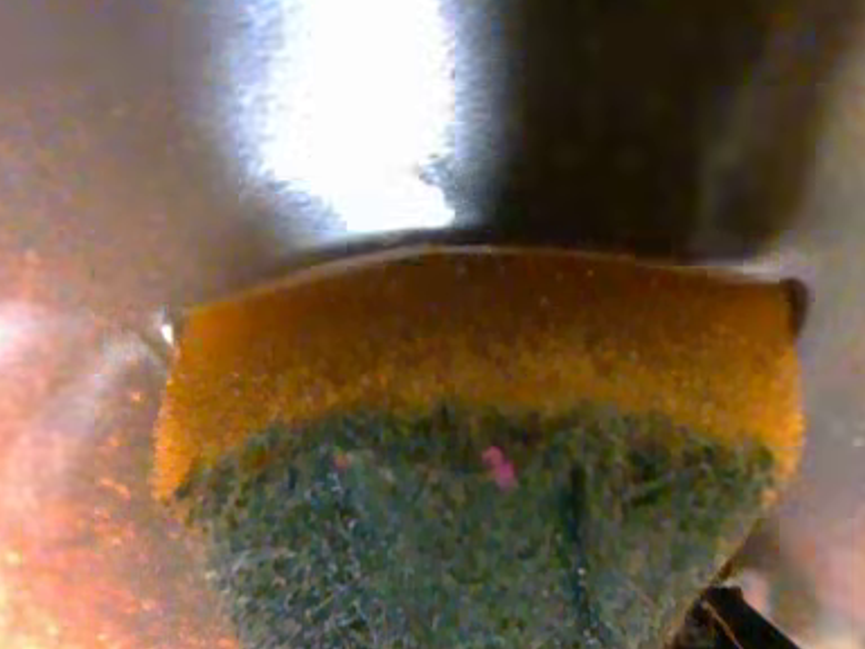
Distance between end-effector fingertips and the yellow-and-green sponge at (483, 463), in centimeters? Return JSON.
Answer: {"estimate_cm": 4.5}
